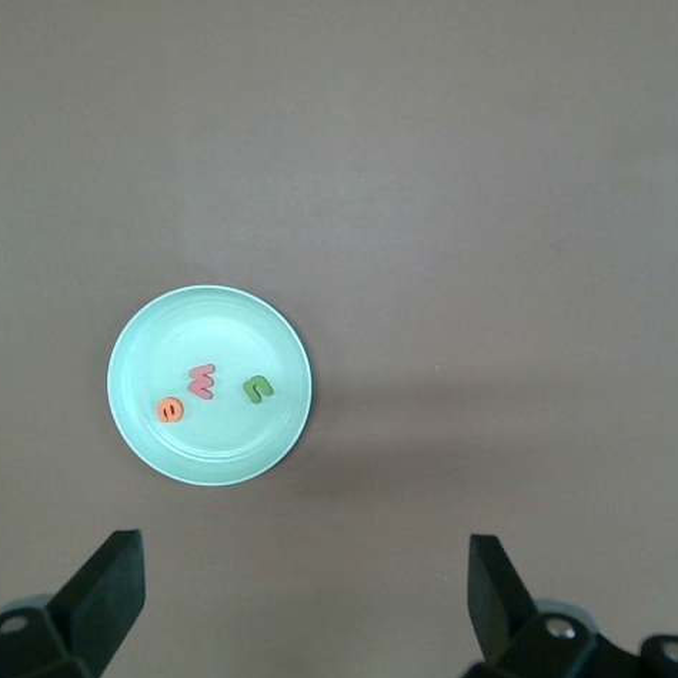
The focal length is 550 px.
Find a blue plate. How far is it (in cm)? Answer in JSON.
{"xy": [209, 386], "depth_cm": 55.2}
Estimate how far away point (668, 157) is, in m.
0.538
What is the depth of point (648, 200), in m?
0.542
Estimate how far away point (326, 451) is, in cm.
56.8
